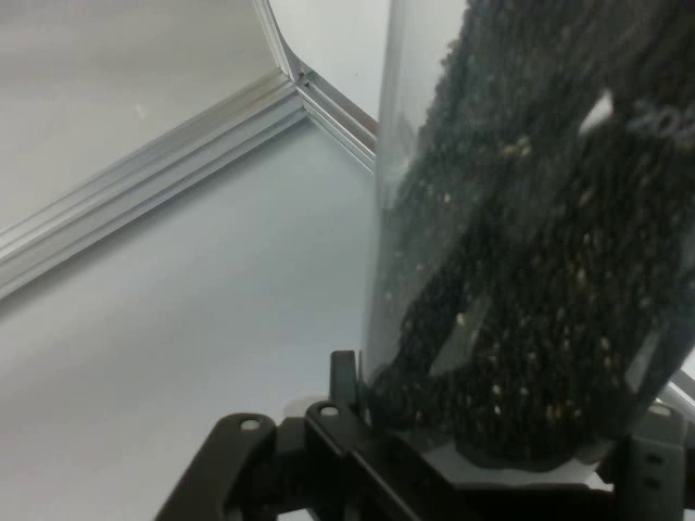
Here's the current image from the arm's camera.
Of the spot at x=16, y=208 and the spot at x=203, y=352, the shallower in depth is the spot at x=203, y=352.
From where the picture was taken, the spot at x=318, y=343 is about 70 centimeters away.
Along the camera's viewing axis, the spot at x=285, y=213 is 84 centimeters out.
